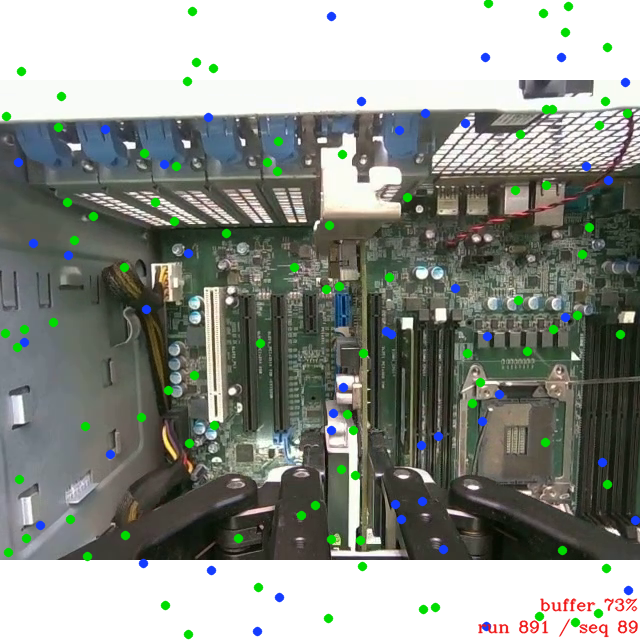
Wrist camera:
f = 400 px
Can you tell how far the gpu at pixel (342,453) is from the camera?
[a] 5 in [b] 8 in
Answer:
a
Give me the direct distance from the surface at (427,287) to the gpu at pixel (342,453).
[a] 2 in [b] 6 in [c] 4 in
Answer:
b
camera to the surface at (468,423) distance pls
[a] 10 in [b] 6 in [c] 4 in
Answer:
a
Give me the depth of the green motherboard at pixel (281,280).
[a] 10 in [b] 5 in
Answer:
a
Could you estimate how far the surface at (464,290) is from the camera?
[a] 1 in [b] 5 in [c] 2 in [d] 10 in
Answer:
d
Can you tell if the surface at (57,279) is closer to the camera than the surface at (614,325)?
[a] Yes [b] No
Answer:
a
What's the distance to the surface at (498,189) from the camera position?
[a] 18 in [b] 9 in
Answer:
b
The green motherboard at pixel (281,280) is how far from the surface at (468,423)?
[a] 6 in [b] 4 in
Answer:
a
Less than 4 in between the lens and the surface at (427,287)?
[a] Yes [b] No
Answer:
b
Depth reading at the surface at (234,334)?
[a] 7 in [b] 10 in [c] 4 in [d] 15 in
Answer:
b
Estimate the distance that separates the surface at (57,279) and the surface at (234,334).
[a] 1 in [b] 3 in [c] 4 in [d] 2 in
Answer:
c
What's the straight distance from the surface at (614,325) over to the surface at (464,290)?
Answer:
4 in
